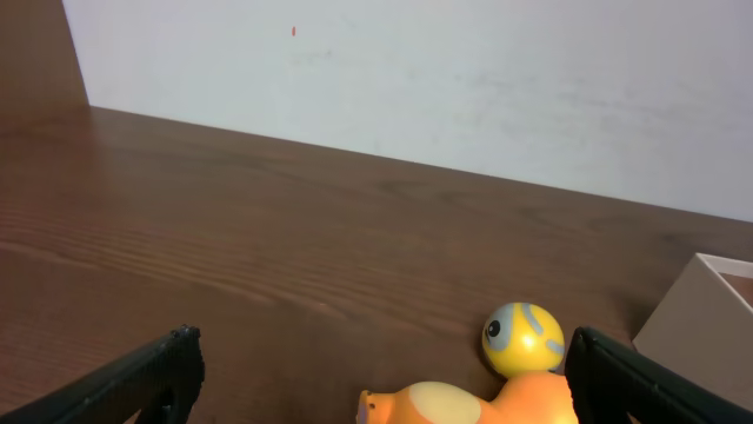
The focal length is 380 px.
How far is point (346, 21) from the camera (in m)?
0.528
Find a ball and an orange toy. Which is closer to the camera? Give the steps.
Ball: pixel (522, 337), depth ≈ 26.3 cm
Orange toy: pixel (517, 399), depth ≈ 21.8 cm
Comparison: 21.8 < 26.3
Closer to the camera: orange toy
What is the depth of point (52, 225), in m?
0.379
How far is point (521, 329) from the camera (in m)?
0.266
